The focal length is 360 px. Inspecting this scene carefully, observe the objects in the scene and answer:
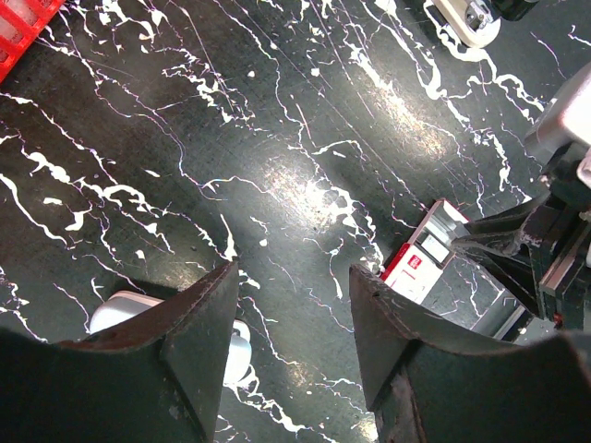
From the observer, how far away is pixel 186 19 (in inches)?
9.94

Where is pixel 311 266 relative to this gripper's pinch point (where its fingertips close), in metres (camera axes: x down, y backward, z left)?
(0.014, -0.140, -0.014)

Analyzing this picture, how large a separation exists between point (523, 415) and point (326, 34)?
285 mm

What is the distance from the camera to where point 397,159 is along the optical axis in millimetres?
295

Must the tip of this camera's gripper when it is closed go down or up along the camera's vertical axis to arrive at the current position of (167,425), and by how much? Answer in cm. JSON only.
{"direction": "down", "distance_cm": 2.2}

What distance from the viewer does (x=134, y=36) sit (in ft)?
0.809

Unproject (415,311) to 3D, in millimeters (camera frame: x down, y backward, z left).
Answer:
(22, -93, -31)

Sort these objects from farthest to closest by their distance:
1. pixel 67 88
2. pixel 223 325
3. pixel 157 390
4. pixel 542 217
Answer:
pixel 67 88 → pixel 542 217 → pixel 223 325 → pixel 157 390

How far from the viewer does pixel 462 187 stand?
310mm

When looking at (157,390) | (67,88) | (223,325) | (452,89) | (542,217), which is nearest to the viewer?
(157,390)

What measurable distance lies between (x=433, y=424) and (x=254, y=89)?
25.0cm

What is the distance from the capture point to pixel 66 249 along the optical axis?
0.251m

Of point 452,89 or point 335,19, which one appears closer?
point 335,19

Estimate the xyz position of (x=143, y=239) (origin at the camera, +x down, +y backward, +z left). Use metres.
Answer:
(0.011, -0.261, 0.111)

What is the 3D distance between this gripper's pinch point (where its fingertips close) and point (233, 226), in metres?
0.134

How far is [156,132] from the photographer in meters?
0.256

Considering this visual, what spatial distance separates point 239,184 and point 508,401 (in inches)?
9.53

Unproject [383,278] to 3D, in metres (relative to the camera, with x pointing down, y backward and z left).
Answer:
(0.044, -0.297, -0.072)

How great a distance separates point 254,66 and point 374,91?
9.6cm

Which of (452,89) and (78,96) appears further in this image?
(452,89)

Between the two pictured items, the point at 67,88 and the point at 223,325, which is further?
the point at 67,88

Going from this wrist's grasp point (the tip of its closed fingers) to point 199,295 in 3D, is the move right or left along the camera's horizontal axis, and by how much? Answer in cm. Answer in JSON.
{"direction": "left", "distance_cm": 2.6}

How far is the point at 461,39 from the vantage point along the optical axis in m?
0.294

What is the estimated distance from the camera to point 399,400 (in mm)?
80

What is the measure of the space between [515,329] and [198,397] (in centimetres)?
34.5

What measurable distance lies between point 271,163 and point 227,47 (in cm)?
8.9

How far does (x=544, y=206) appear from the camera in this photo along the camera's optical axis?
171 mm
